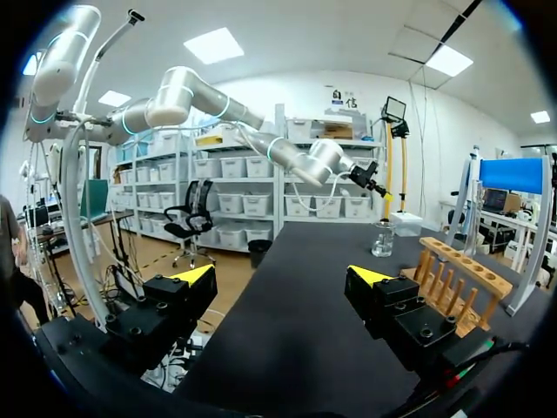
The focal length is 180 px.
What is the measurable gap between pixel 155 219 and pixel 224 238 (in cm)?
136.8

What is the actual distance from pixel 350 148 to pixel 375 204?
0.79 meters

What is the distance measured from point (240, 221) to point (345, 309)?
7.554ft

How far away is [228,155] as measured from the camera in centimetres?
246.7

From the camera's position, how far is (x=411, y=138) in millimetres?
2058

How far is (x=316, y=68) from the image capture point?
2139mm

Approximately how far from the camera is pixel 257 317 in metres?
0.23

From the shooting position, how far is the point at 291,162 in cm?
59.5

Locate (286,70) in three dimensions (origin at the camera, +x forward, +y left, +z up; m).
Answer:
(2.256, -0.068, 2.003)

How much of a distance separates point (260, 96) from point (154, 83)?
1.94 metres

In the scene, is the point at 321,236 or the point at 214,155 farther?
the point at 214,155

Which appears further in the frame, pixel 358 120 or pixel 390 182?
pixel 358 120

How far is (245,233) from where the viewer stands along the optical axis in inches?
85.27

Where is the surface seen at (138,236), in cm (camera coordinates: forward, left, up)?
(255.0, 260.4, -59.8)

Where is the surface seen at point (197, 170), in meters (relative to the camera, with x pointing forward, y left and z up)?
(2.085, 1.043, 0.412)

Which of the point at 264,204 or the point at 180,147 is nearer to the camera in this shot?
the point at 264,204

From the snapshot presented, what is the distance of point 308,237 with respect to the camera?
61.1 centimetres

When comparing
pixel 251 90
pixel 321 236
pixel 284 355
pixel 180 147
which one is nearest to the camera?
pixel 284 355

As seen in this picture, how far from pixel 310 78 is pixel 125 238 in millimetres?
4016

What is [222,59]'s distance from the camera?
187.1 cm

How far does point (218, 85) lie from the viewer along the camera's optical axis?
2461 millimetres

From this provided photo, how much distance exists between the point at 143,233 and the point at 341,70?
418.5 cm

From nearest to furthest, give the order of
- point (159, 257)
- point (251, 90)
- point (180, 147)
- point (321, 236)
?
1. point (321, 236)
2. point (159, 257)
3. point (180, 147)
4. point (251, 90)
